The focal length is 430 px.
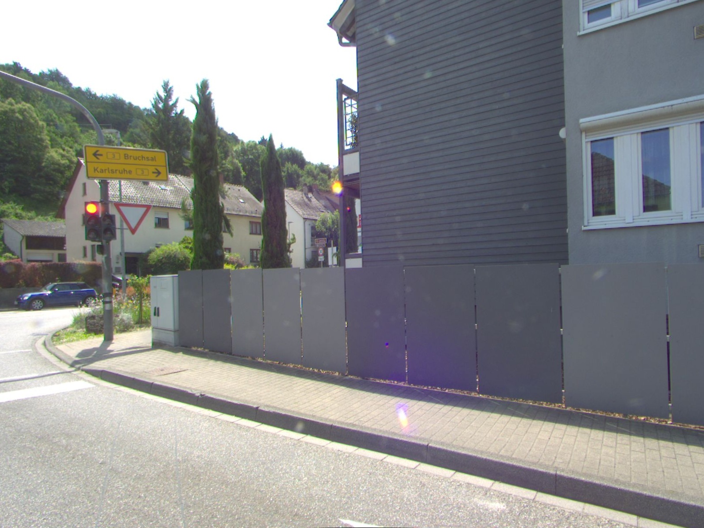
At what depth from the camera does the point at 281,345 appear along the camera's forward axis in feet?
22.0

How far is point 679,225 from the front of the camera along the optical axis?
17.6ft

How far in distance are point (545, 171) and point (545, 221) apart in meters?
0.83

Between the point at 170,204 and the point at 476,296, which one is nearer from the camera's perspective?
the point at 476,296

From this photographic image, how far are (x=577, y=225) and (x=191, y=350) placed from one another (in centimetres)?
671

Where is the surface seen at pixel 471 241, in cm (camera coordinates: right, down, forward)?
(228, -41, 817)

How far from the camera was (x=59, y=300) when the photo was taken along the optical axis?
23.6m

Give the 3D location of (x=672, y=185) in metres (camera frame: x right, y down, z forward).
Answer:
(4.25, -1.00, 5.64)

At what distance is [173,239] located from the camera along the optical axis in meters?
38.6

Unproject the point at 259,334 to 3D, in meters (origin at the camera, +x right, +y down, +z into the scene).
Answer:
(-1.48, 1.09, 6.99)

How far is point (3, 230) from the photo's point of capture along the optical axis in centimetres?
4909

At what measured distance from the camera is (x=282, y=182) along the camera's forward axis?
12.2 metres

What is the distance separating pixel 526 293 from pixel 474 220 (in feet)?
12.4

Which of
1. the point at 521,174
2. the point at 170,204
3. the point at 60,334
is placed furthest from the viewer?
the point at 170,204

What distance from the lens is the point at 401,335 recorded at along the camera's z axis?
540 cm

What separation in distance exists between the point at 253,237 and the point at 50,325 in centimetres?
3181

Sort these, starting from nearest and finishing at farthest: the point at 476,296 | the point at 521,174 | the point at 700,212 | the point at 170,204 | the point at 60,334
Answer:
1. the point at 476,296
2. the point at 700,212
3. the point at 521,174
4. the point at 60,334
5. the point at 170,204

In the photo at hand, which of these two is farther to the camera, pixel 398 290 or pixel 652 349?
pixel 398 290

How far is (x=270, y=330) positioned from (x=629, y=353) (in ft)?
15.9

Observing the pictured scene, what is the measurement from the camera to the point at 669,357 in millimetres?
3853

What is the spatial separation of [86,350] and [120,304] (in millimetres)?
5672

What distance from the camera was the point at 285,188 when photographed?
40.5ft

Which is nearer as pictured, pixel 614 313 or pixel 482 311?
pixel 614 313
